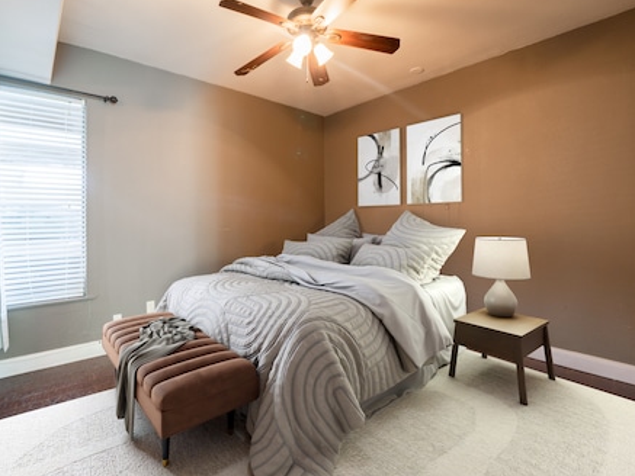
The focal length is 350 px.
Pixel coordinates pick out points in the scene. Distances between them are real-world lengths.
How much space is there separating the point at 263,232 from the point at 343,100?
1918 millimetres

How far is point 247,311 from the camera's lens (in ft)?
6.79

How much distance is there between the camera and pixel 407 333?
85.0 inches

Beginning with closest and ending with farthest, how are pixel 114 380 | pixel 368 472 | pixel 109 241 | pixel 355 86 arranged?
1. pixel 368 472
2. pixel 114 380
3. pixel 109 241
4. pixel 355 86

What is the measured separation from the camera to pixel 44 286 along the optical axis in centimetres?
279

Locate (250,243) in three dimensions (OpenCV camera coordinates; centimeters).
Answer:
(-80, 5, 408)

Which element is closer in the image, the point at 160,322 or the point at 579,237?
the point at 160,322

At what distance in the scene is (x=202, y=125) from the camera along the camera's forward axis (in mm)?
3596

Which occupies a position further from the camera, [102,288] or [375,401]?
[102,288]

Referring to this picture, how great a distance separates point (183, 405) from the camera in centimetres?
157

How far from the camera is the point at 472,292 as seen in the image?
347 centimetres

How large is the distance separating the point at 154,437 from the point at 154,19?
282 cm

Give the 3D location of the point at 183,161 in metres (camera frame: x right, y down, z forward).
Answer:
(-1.39, -0.80, 3.48)

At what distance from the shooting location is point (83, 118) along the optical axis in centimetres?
289

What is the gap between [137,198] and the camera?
10.5 feet

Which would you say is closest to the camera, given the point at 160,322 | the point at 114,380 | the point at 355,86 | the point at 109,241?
the point at 160,322

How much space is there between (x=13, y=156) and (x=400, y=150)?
11.8ft

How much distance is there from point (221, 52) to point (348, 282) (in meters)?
2.30

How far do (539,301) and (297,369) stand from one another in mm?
2394

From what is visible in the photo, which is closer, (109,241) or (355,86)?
(109,241)

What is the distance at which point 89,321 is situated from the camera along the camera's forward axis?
3.00 metres

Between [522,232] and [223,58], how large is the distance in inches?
123

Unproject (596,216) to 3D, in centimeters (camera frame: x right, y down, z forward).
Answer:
(212, -17, 274)
